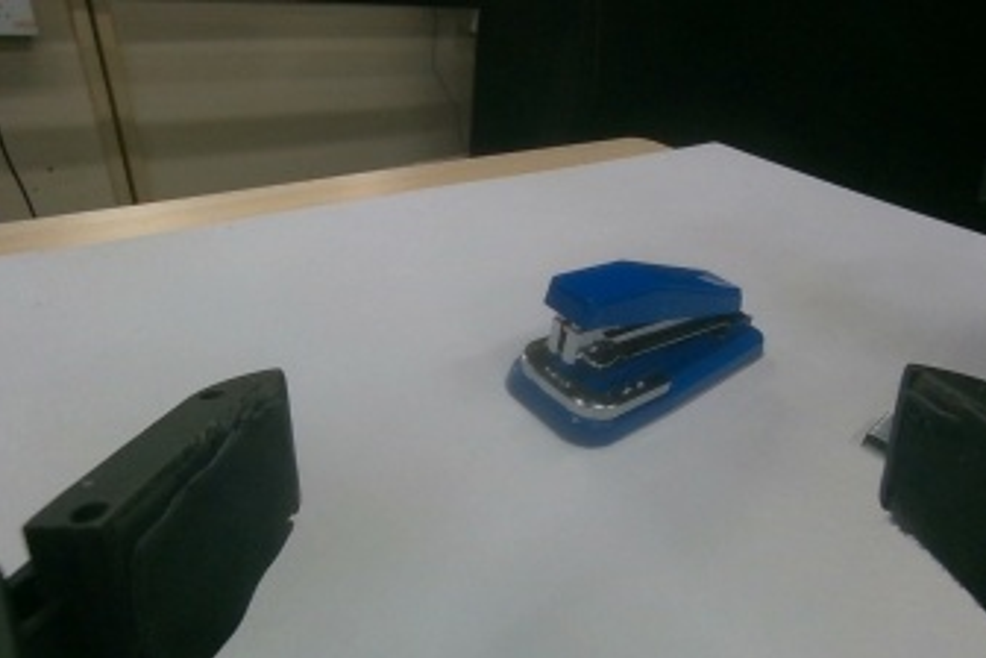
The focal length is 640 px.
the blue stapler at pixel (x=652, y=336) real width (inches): 2.7
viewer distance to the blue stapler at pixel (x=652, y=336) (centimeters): 27.8
